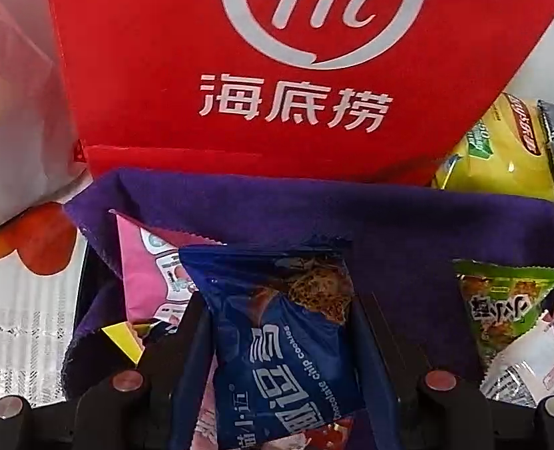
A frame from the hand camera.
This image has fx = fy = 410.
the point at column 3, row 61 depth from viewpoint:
6.5 inches
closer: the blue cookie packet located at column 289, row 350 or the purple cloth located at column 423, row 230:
the blue cookie packet
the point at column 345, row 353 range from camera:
4.1 inches
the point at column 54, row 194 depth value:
9.5 inches
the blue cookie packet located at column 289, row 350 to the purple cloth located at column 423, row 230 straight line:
7.5 inches
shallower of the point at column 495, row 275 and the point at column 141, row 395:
the point at column 141, row 395
